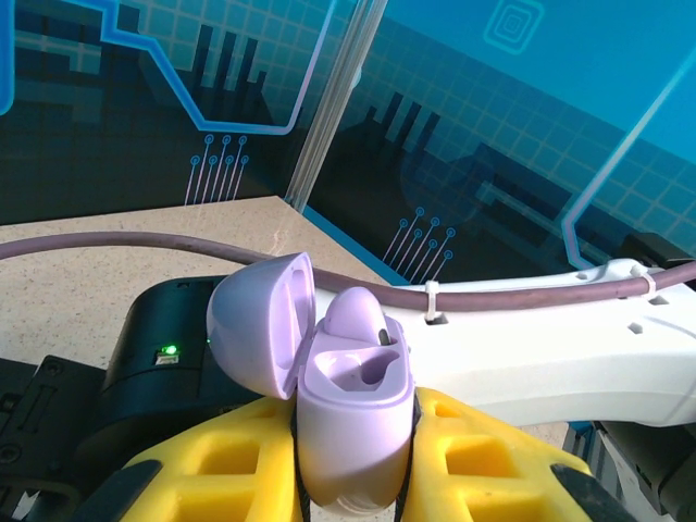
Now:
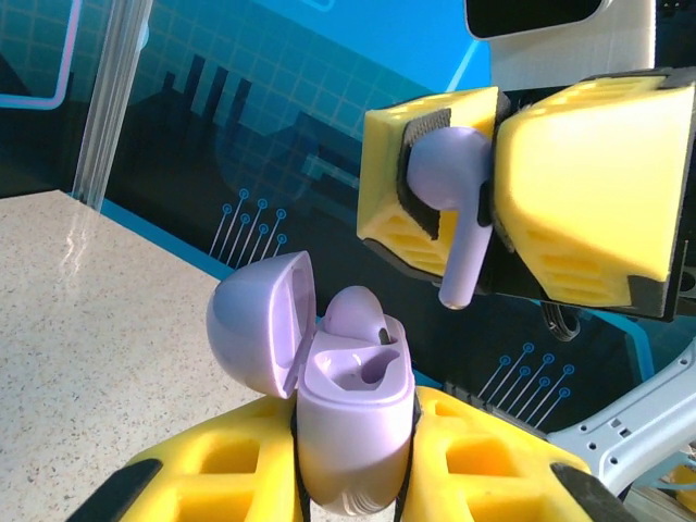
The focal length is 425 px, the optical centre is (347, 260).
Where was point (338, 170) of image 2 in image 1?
[510, 197]
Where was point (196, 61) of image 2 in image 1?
[395, 97]
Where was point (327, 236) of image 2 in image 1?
[491, 257]
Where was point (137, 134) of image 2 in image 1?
[339, 155]
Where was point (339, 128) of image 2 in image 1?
[516, 160]
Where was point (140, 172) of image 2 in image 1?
[337, 186]
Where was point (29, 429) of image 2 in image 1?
hidden
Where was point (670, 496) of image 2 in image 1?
out of view
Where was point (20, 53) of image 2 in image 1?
[273, 95]
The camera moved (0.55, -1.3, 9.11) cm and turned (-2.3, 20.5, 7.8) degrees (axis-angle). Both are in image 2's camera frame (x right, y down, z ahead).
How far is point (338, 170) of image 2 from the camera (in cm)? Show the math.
Same point in image 1: (510, 197)
Lens distortion: small
Corrected for the turn = (510, 197) rotated by (2.3, -20.5, -7.8) degrees = (341, 174)
Shift in y = 174 - 170 = 4 px, too small to triangulate
Estimated depth ~ 67.3 cm
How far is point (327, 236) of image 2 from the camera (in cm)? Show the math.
Same point in image 1: (491, 257)
Lens distortion: small
Corrected for the turn = (491, 257) rotated by (2.3, -20.5, -7.8) degrees = (332, 232)
Shift in x = 332 - 327 = 5 px, too small to triangulate
Estimated depth ~ 70.9 cm
